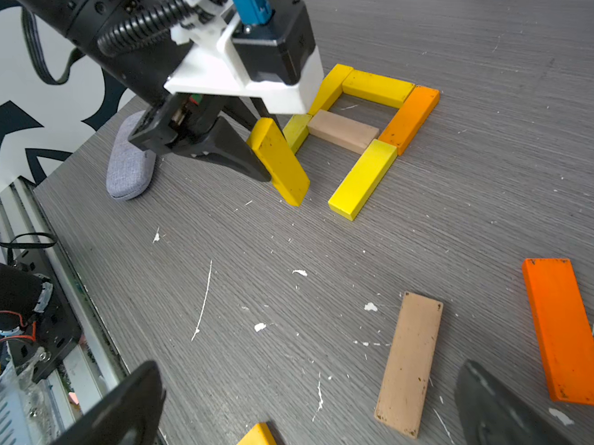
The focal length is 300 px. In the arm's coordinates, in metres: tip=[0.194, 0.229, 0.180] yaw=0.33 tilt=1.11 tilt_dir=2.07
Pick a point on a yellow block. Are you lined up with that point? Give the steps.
Yellow block: pixel (368, 171)
Where the gripper would land if it went straight down: (387, 408)
Gap right in the image ≈ 0.005 m, after correcting for the viewing angle (in raw pixels, the point is left of the landing spot)
Gap up in the image ≈ 0.197 m
Image right, in the arm's axes = (cos(yaw), sin(yaw)) = (cos(0.33), sin(0.33)) = (0.946, 0.324)
Image up, in the arm's axes = (-sin(yaw), cos(yaw)) = (-0.324, 0.946)
Move = gap right × image right + gap up × image up = 0.005 × (0.946, 0.324) + 0.197 × (-0.324, 0.946) = (-0.059, 0.188) m
New position = tip + move = (0.194, 0.229) + (-0.059, 0.188) = (0.135, 0.417) m
Length of the move = √((-0.059)² + 0.188²) = 0.197 m
Lined up (within 0.02 m)? 0.197 ≥ 0.02, so no
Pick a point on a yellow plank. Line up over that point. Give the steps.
Yellow plank: pixel (265, 141)
Where the gripper would land if it went straight down: (387, 408)
Gap right in the image ≈ -0.064 m
Gap up in the image ≈ 0.168 m
Image right, in the arm's axes = (cos(yaw), sin(yaw)) = (cos(0.33), sin(0.33)) = (0.946, 0.324)
Image up, in the arm's axes = (-sin(yaw), cos(yaw)) = (-0.324, 0.946)
Move = gap right × image right + gap up × image up = -0.064 × (0.946, 0.324) + 0.168 × (-0.324, 0.946) = (-0.115, 0.138) m
New position = tip + move = (0.194, 0.229) + (-0.115, 0.138) = (0.079, 0.367) m
Length of the move = √((-0.115)² + 0.138²) = 0.180 m
Already lined up (within 0.02 m)? 0.180 ≥ 0.02, so no
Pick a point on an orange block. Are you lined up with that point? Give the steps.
Orange block: pixel (567, 344)
Where the gripper would land if it went straight down: (387, 408)
Gap right in the image ≈ 0.121 m
Gap up in the image ≈ 0.033 m
Image right, in the arm's axes = (cos(yaw), sin(yaw)) = (cos(0.33), sin(0.33)) = (0.946, 0.324)
Image up, in the arm's axes = (-sin(yaw), cos(yaw)) = (-0.324, 0.946)
Move = gap right × image right + gap up × image up = 0.121 × (0.946, 0.324) + 0.033 × (-0.324, 0.946) = (0.104, 0.070) m
New position = tip + move = (0.194, 0.229) + (0.104, 0.070) = (0.298, 0.299) m
Length of the move = √(0.104² + 0.070²) = 0.125 m
Lined up (within 0.02 m)? 0.125 ≥ 0.02, so no
